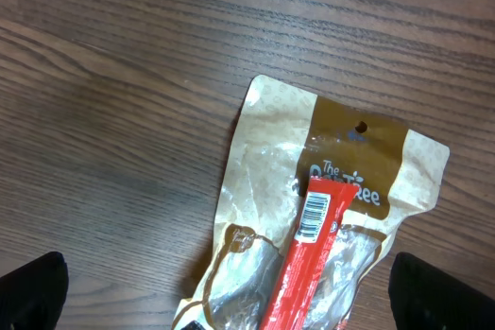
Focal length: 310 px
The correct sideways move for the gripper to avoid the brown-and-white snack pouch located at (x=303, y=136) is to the left.
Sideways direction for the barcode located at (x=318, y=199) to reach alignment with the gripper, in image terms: left.
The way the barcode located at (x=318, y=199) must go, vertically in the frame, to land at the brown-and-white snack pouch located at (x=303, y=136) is up.
